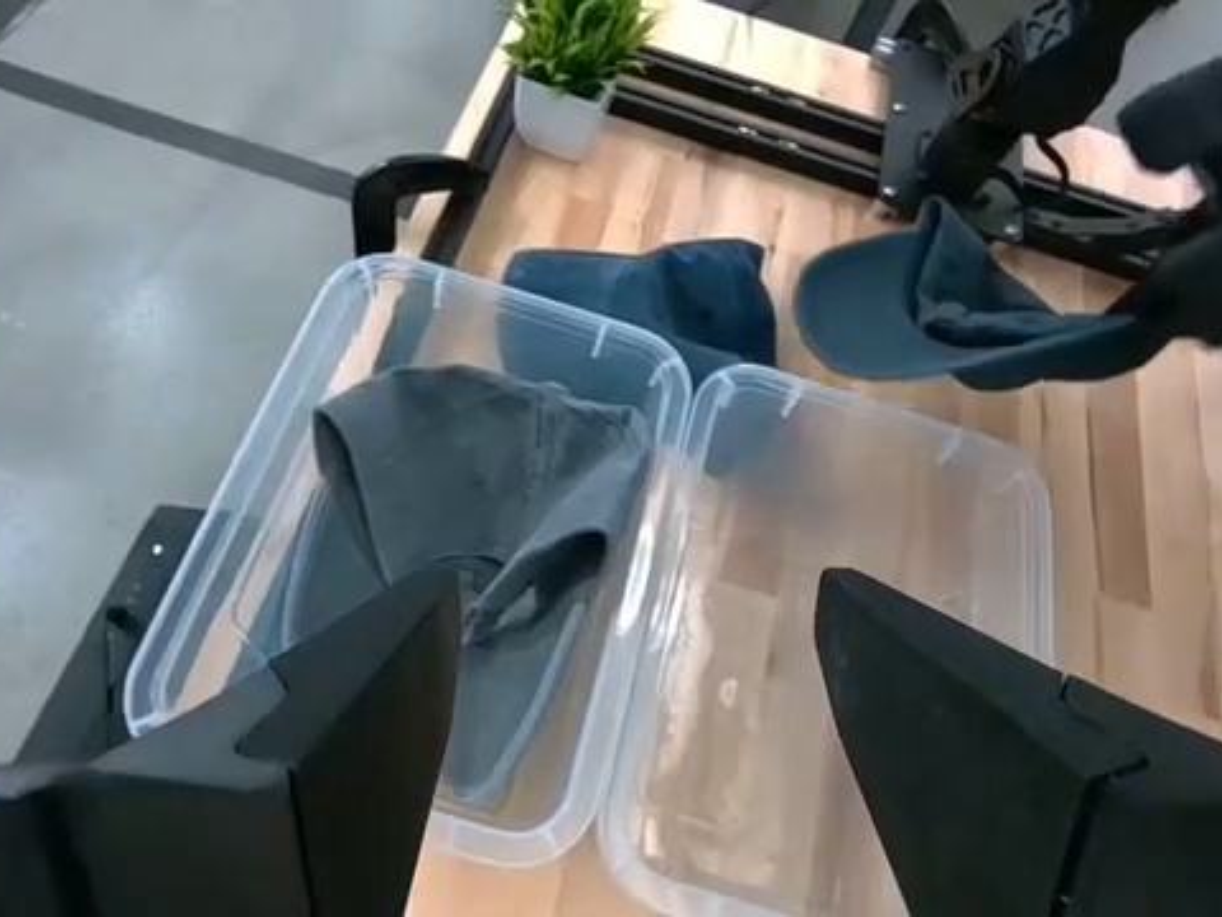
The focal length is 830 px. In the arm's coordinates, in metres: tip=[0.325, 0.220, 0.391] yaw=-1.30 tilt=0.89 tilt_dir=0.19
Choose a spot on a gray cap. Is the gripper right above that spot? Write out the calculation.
Gray cap: pixel (474, 497)
Going straight down, the gripper lands at: (548, 837)
Error right in the picture ≈ -0.039 m
Error up in the picture ≈ 0.183 m
Picture right, in the arm's axes = (cos(yaw), sin(yaw)) = (cos(-1.30), sin(-1.30)) = (0.267, -0.964)
Picture up, in the arm's axes = (-sin(yaw), cos(yaw)) = (0.964, 0.267)
Move = error right × picture right + error up × picture up = -0.039 × (0.267, -0.964) + 0.183 × (0.964, 0.267) = (0.166, 0.086) m
Target = tip + move = (0.325, 0.220) + (0.166, 0.086) = (0.491, 0.306) m
Distance to move = √(0.166² + 0.086²) = 0.187 m
Lined up (within 0.02 m)? 0.187 ≥ 0.02, so no
